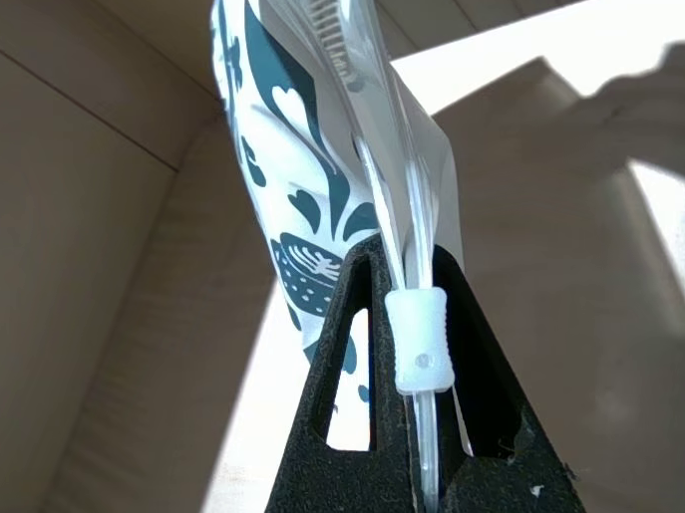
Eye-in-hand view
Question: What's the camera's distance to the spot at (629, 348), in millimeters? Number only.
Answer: 218

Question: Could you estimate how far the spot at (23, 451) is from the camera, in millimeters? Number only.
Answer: 401

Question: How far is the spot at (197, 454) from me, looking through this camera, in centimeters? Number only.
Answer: 32.0

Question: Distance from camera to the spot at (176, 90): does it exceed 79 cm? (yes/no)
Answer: No.

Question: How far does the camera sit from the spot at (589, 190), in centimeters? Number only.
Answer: 25.4

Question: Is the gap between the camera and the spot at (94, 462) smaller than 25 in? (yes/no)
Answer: Yes.

